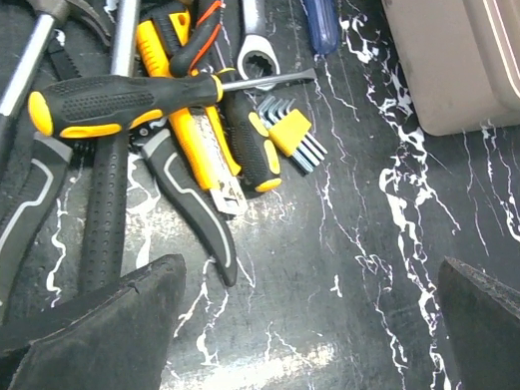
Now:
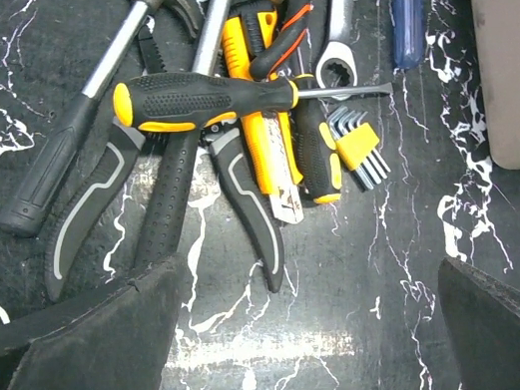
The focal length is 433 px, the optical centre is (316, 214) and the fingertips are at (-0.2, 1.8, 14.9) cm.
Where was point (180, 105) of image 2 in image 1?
[101, 107]
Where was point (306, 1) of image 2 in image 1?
out of view
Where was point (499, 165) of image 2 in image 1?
[429, 133]
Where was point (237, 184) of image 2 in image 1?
[175, 183]
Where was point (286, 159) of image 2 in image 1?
[221, 152]
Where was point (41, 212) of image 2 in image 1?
out of view
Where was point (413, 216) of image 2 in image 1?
[357, 193]
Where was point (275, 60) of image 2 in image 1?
[194, 55]
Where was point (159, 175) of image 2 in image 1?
[92, 184]
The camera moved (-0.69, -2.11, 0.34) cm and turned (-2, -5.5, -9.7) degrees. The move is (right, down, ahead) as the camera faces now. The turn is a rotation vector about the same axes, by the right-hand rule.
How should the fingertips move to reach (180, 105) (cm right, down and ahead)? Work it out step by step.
Match in image 1: (101, 107)
Lens distortion: small
Without the rotation = (101, 107) rotated by (2, 5.5, 9.7) degrees = (170, 65)
Shift in y = 65 - 105 = -40 px
Pixels from centre = 65 - 214 = -149 px
Depth = (focal length * move down - pixels from centre * move ahead) / shift = (433 * (-2.11) - (-149) * 0.34) / (-40) = (-913.63 - (-50.66)) / (-40) = -862.97 / (-40) = 21.6 cm
Right of the camera = (x - centre x) * depth / focal length = (180 - 316) * 21.6 / 433 = -6.8 cm
Down from the camera = (y - centre y) * depth / focal length = (105 - 214) * 21.6 / 433 = -5.4 cm
Offset = (right, down, depth) - fingertips = (-6.8, -5.4, 21.6) - (-0.2, 1.8, 14.9) = (-6.6, -7.2, 6.7) cm
Would the fingertips close on that exact spot? no
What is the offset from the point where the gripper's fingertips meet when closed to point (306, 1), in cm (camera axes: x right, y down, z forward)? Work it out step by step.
Match in image 1: out of view, so can't triangulate
Depth by eye ~ 27.2 cm
Right of the camera = (x - centre x) * depth / focal length = (306 - 316) * 27.2 / 433 = -0.6 cm
Down from the camera = (y - centre y) * depth / focal length = (1 - 214) * 27.2 / 433 = -13.4 cm
Offset = (right, down, depth) - fingertips = (-0.6, -13.4, 27.2) - (-0.2, 1.8, 14.9) = (-0.4, -15.2, 12.3) cm
Would the fingertips close on that exact spot? no
